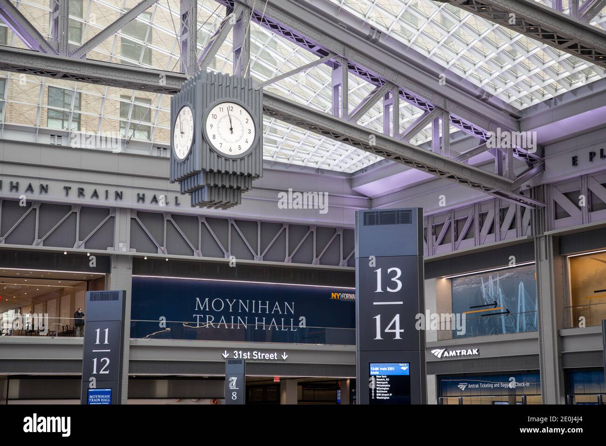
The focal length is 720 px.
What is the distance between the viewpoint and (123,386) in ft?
115

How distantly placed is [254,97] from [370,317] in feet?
20.0

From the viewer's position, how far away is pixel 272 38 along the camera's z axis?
110 feet

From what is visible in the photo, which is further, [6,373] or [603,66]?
[6,373]

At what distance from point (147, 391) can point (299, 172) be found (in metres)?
15.2

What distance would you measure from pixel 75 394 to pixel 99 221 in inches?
405

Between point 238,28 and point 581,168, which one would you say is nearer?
point 238,28

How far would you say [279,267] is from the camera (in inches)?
1606

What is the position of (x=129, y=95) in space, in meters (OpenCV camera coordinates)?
(-8.79, -6.43, 36.19)

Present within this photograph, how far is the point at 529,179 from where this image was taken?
103 feet

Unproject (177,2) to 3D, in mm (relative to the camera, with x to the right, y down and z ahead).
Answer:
(-5590, -9837, 31938)

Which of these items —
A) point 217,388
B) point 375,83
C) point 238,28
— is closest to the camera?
point 238,28

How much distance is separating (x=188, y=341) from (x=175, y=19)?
51.1 feet

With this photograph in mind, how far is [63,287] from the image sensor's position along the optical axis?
40.0 metres

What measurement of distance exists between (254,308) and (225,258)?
4051 mm

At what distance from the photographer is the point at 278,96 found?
72.8 ft

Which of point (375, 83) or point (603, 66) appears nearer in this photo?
point (603, 66)

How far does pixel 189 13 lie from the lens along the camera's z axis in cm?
2042

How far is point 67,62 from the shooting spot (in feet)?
61.7

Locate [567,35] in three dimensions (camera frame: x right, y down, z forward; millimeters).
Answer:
(6405, -4550, 17344)

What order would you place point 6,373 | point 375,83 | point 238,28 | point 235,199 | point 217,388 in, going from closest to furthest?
point 235,199
point 238,28
point 375,83
point 6,373
point 217,388

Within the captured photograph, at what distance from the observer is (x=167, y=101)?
3653cm

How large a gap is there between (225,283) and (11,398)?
42.5 feet
